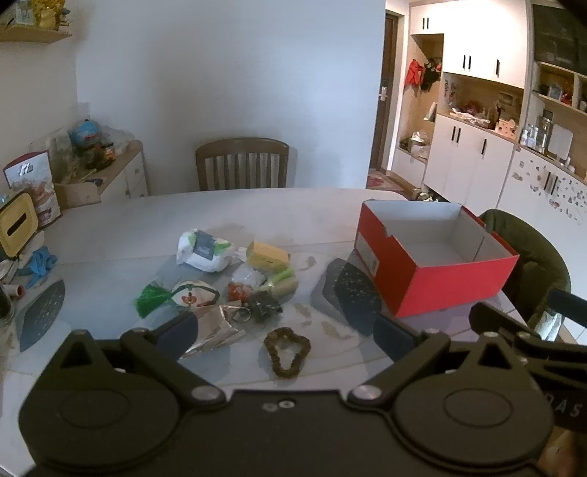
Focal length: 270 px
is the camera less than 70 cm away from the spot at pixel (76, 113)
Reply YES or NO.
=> NO.
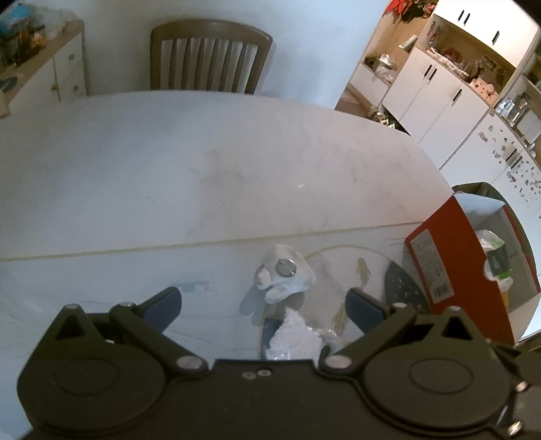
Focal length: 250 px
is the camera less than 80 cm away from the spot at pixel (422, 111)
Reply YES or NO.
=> NO.
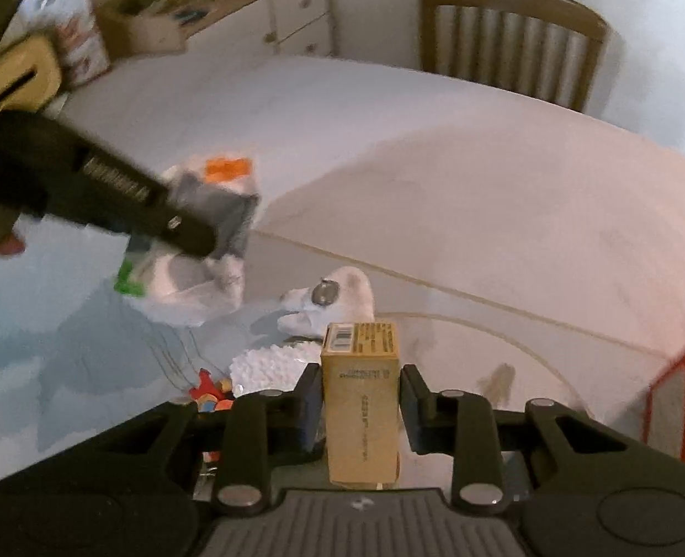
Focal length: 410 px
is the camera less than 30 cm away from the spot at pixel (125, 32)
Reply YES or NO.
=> NO.
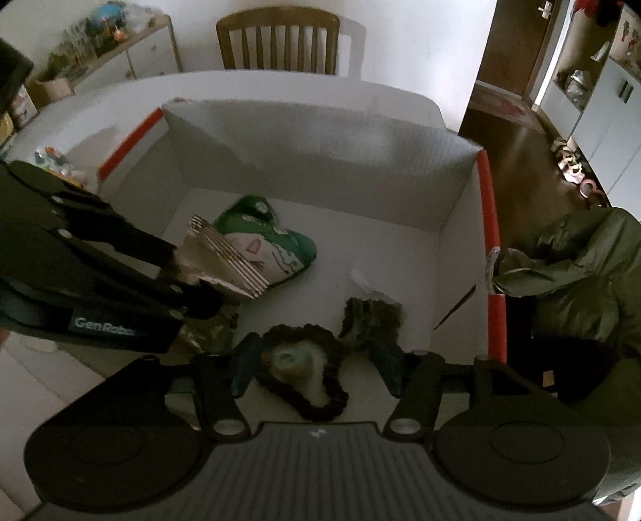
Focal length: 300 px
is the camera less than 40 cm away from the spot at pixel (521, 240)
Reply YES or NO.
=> NO.
